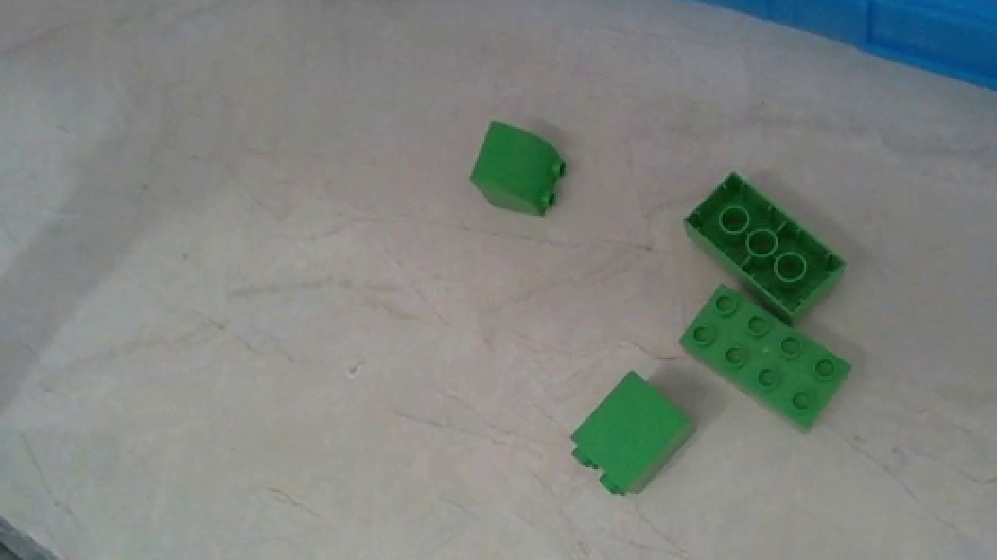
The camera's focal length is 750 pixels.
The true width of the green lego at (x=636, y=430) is 3.9 centimetres.
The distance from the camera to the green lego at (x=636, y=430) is 30.0 centimetres.
